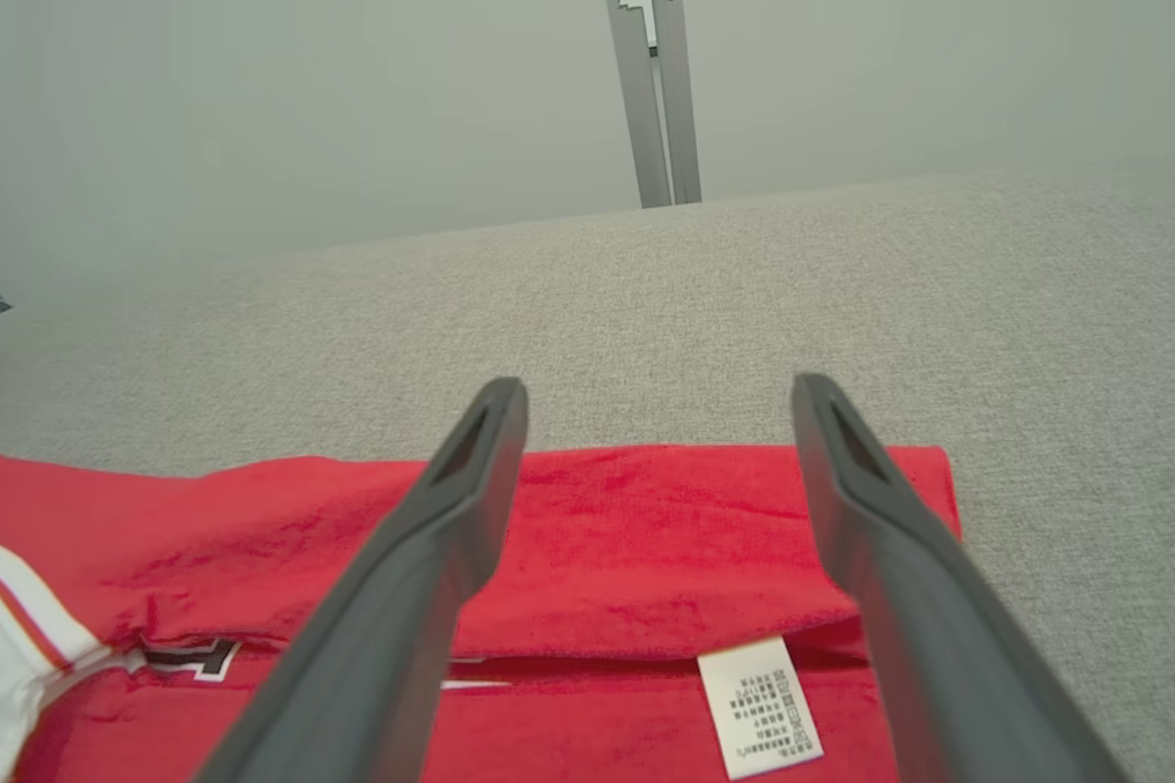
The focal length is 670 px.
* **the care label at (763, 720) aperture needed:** 2.5 cm
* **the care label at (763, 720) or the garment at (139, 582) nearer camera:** the care label
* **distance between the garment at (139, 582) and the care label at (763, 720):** 21.1 cm
